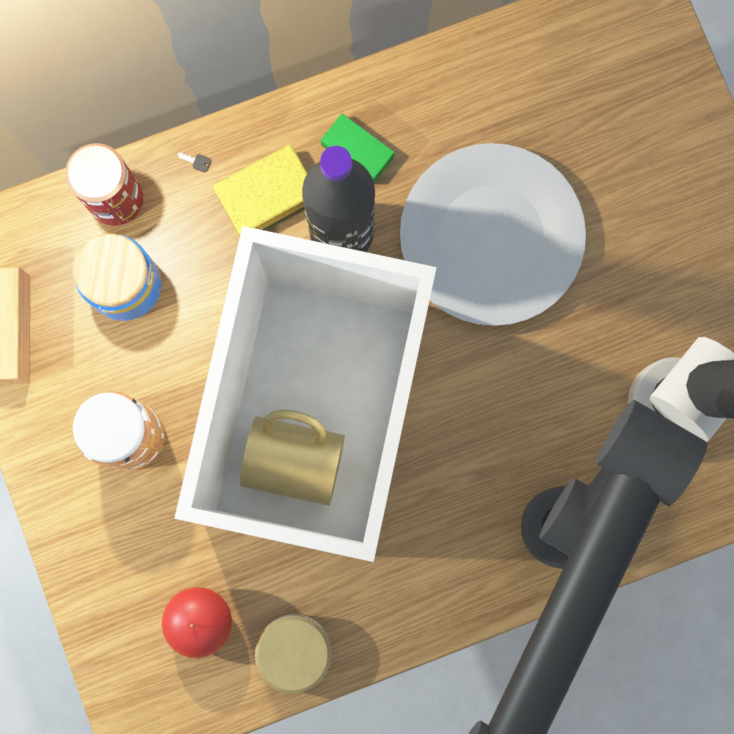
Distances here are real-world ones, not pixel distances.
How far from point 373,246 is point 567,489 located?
15.64 inches

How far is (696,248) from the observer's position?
1531mm

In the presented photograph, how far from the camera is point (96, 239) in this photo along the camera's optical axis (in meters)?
1.43

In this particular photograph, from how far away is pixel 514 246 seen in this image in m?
1.53

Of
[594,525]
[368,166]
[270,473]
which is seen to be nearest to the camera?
[594,525]

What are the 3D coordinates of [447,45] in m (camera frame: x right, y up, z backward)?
(0.097, 0.386, -1.561)

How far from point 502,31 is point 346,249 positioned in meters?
0.43

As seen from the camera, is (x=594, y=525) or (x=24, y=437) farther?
(x=24, y=437)

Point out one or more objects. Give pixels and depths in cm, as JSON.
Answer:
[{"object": "block", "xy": [359, 145], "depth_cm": 152.1}, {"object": "plate", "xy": [494, 233], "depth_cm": 152.9}]

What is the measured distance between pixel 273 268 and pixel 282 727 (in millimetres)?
944

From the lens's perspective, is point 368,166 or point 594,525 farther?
point 368,166

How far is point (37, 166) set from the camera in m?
1.79

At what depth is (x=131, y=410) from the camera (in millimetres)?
1370

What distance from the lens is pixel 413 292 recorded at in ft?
4.56

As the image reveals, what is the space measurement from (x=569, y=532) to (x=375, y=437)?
31.2 cm

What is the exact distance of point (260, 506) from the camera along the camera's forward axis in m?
1.49

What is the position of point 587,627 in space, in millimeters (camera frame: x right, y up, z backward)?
(207, -244, -1215)

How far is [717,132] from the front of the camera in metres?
1.55
